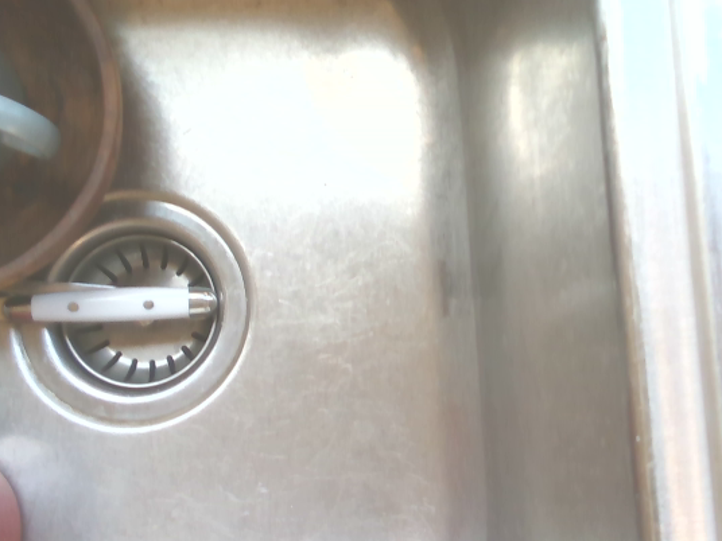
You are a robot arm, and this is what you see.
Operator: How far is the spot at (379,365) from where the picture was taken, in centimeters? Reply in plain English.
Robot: The depth at the spot at (379,365) is 39.3 centimetres.
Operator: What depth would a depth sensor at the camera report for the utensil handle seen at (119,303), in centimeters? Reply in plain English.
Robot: The range from the camera to the utensil handle seen at (119,303) is 38.4 centimetres.
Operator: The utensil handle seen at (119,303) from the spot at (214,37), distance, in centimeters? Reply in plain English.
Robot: Measured point to point, the utensil handle seen at (119,303) and the spot at (214,37) are 13.9 centimetres apart.
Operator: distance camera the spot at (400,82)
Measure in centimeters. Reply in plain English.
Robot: The distance from the camera to the spot at (400,82) is 40.4 centimetres.
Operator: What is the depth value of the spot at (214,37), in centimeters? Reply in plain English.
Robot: The spot at (214,37) lies at roughly 40.5 centimetres from the camera.
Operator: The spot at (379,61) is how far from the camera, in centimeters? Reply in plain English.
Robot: The picture puts the spot at (379,61) at a depth of 40.5 centimetres.
